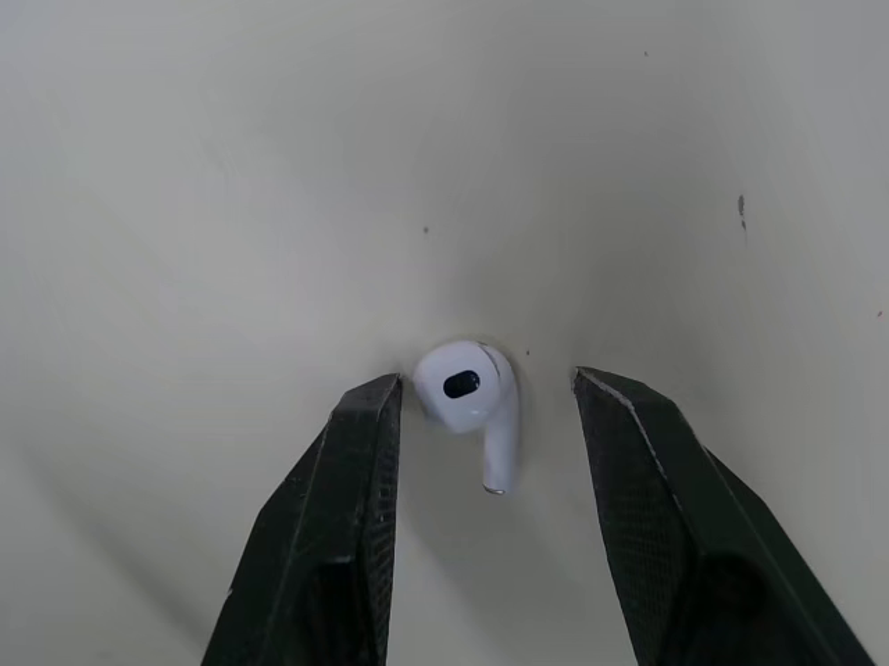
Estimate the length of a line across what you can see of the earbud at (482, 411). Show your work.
True size ≈ 1.4 cm
Endpoints: (455, 432), (516, 386)
Size in the image = sqrt((516 - 455)^2 + (432 - 386)^2) = 76 px
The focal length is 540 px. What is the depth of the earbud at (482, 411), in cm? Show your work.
Distance = focal length * true size / size in the image = 540 * 1.4 / 76 = 9.9 cm
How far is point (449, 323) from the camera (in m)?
0.10
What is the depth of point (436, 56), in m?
0.09
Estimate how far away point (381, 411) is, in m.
0.08
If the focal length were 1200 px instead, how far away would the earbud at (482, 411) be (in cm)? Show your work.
Distance = focal length * true size / size in the image = 1200 * 1.4 / 76 = 22.1 cm
